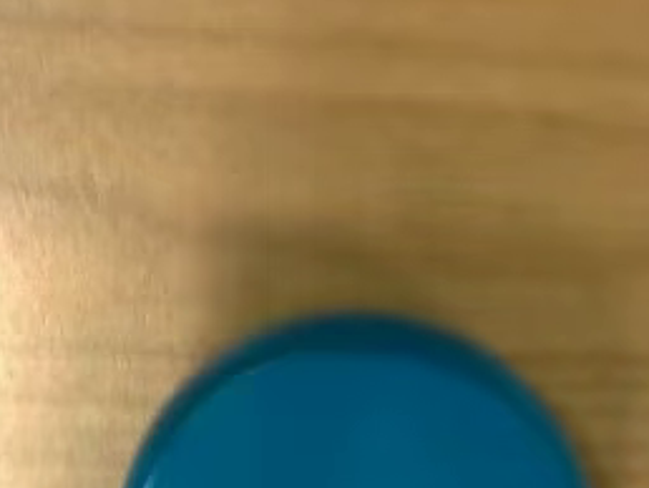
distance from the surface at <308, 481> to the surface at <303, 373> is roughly 1.4 cm
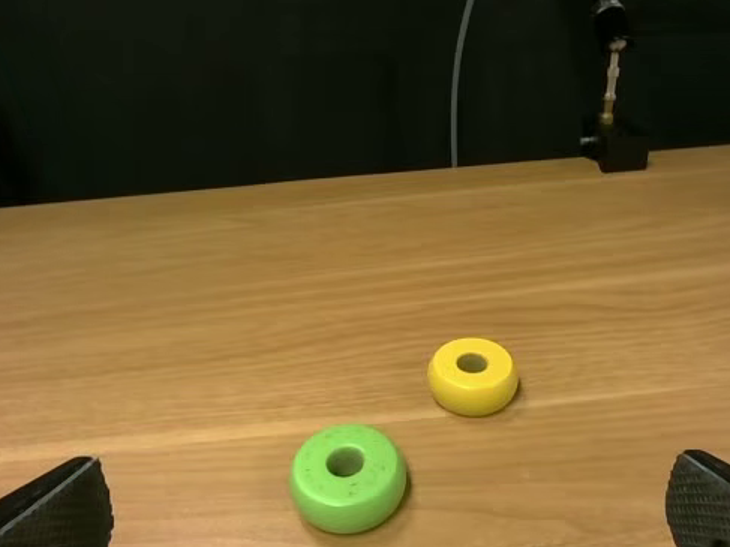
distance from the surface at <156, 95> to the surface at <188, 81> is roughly 4.0 cm
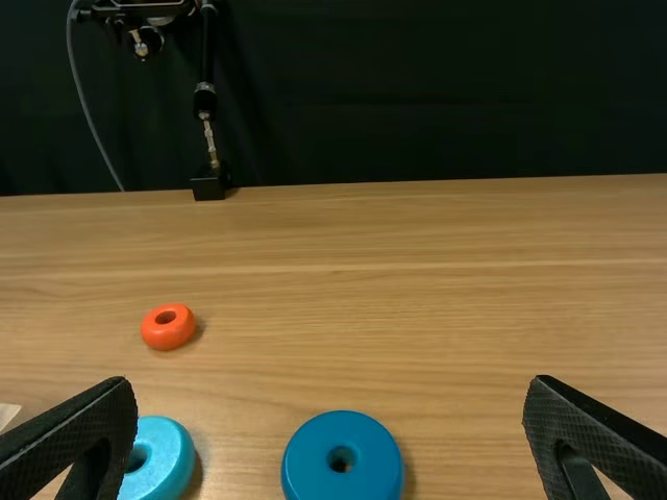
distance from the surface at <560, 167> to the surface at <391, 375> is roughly 55.6 cm
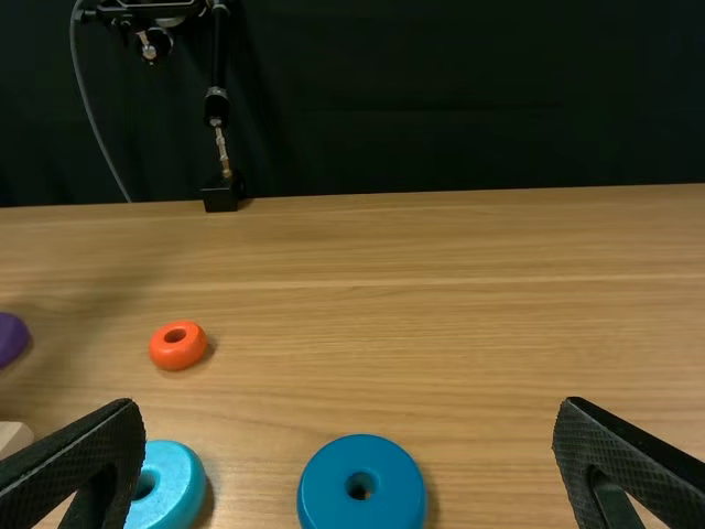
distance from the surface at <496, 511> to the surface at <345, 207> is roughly 41.9 cm
